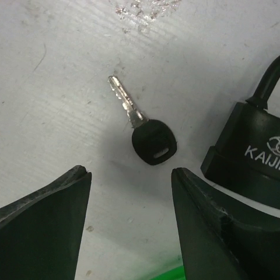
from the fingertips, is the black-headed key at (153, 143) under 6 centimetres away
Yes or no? yes
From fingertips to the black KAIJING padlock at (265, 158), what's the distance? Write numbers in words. eight centimetres
